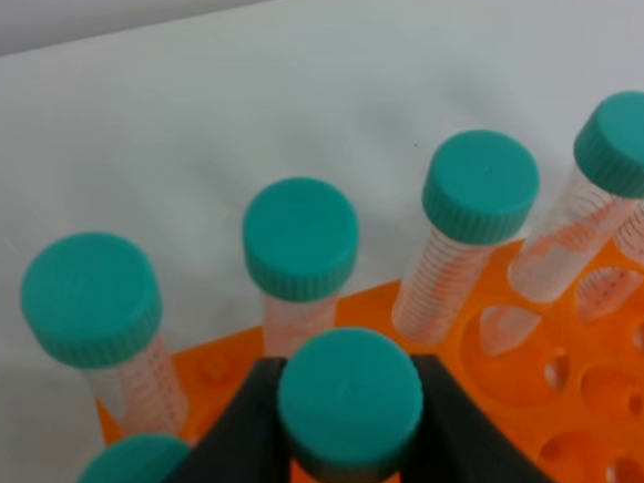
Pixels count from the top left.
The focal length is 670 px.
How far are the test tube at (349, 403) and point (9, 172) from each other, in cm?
Just about 24.3 centimetres.
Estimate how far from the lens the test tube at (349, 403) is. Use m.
Roughly 0.090 metres.
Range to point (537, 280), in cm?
Looks like 18.4 centimetres.
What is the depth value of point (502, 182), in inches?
About 4.9 inches.
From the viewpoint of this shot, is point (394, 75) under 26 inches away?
yes
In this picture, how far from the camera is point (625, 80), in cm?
I'd estimate 31.1 centimetres.
